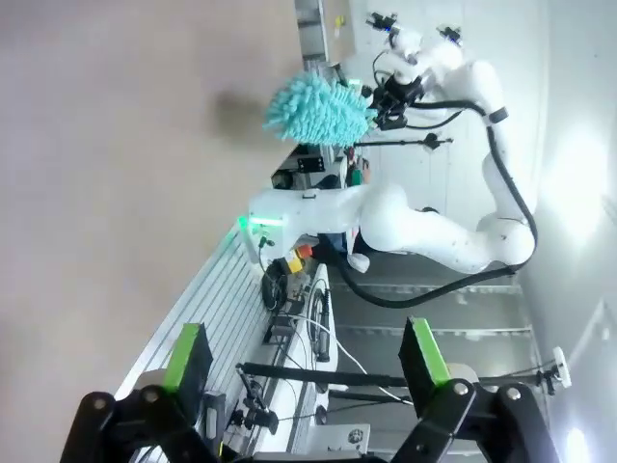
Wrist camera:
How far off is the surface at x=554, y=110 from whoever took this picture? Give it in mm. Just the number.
2476
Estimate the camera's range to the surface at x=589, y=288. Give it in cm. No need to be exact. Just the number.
201
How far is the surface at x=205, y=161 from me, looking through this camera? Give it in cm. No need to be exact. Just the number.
45
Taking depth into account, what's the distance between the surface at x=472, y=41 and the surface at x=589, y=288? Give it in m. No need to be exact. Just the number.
2.26
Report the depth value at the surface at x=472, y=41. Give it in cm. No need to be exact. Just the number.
250
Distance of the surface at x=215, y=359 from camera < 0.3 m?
no
